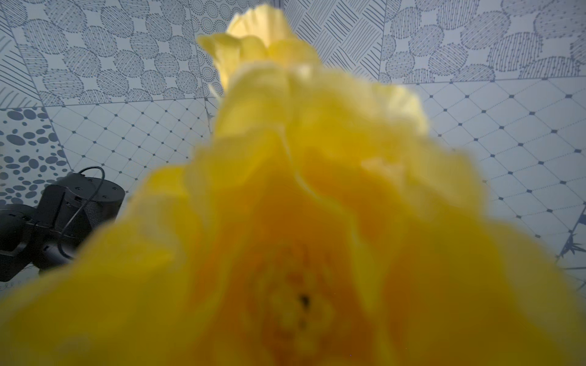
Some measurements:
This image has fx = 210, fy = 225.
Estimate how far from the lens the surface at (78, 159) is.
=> Approximately 0.505 m.
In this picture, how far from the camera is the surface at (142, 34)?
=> Approximately 0.525 m.
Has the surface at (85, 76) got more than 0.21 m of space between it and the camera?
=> Yes.
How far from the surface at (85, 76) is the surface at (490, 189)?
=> Approximately 0.961 m.
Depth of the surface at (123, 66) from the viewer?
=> Approximately 0.516 m.
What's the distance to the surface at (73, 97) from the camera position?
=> Approximately 0.475 m.
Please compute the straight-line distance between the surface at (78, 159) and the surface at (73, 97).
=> Approximately 0.136 m.
